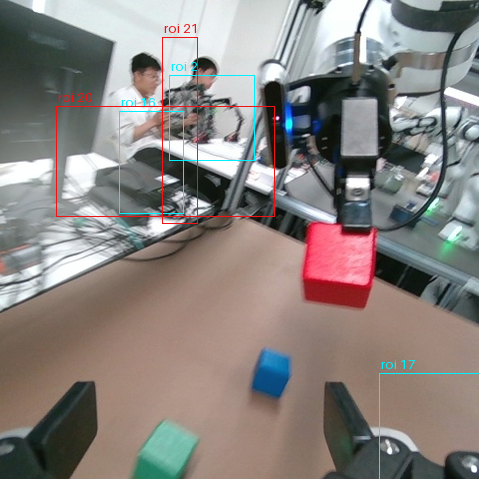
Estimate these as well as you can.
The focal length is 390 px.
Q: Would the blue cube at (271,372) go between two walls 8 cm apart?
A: yes
